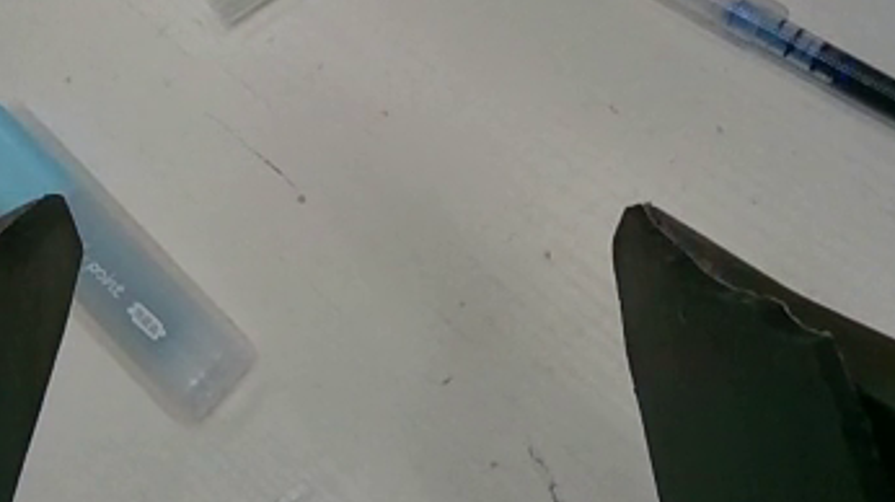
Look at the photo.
Q1. sideways offset the light blue highlighter at (97,296) vs gripper
(A) left 8.0cm (B) right 8.0cm
A1. A

Q2. The light blue highlighter at (97,296) is how far from the camera?
(A) 9.7cm (B) 52.7cm (C) 17.0cm (D) 29.9cm
A2. D

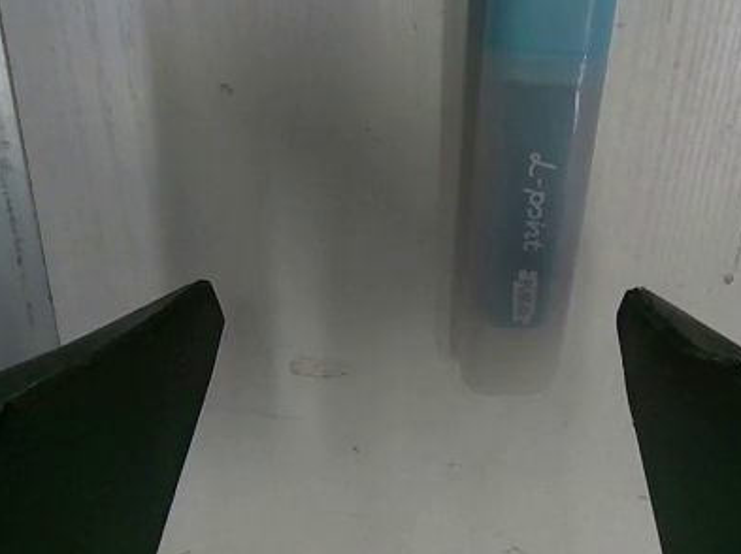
Q3. sideways offset the light blue highlighter at (547,78) vs gripper
(A) right 2.5cm (B) left 2.5cm
A3. A

Q4. The light blue highlighter at (547,78) is how far from the camera?
(A) 9.5cm (B) 4.3cm (C) 6.4cm (D) 14.0cm
A4. D

